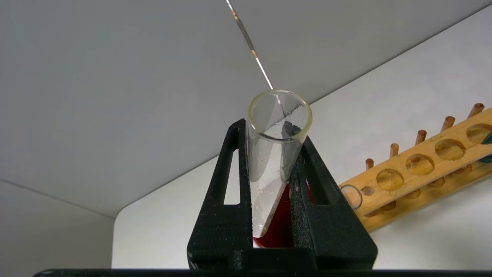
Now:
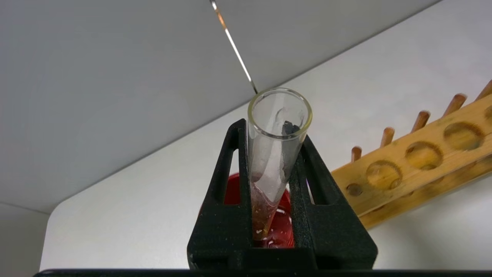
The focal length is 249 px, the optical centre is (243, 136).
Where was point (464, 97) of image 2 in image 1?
[453, 118]
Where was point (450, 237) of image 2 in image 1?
[452, 231]
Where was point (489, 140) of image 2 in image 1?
[468, 152]
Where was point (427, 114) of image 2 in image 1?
[424, 132]
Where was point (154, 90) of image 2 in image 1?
[203, 116]
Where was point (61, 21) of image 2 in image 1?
[144, 71]
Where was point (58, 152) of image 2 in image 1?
[126, 167]
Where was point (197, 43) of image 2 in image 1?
[238, 79]
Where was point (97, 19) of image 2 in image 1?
[168, 68]
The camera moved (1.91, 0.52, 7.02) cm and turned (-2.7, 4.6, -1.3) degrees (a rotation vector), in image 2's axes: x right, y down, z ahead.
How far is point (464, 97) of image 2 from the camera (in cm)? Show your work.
Same point in image 1: (453, 118)
Lens distortion: small
Without the rotation = (453, 118) rotated by (2.7, -4.6, 1.3) degrees = (422, 112)
Parallax in x = 422 - 464 = -42 px
Pixels from centre = 422 - 243 = 179 px
Depth = (focal length * move right - pixels from centre * move ahead) / parallax = (249 * 1.91 - 179 * 7.02) / (-42) = (475.59 - 1256.58) / (-42) = -780.99 / (-42) = 18.6 cm
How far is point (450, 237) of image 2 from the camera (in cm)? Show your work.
Same point in image 1: (452, 231)
Lens distortion: small
Without the rotation = (452, 231) rotated by (2.7, -4.6, 1.3) degrees = (415, 217)
Parallax in x = 415 - 450 = -35 px
Pixels from centre = 415 - 243 = 172 px
Depth = (focal length * move right - pixels from centre * move ahead) / parallax = (249 * 1.91 - 172 * 7.02) / (-35) = (475.59 - 1207.44) / (-35) = -731.85 / (-35) = 20.9 cm
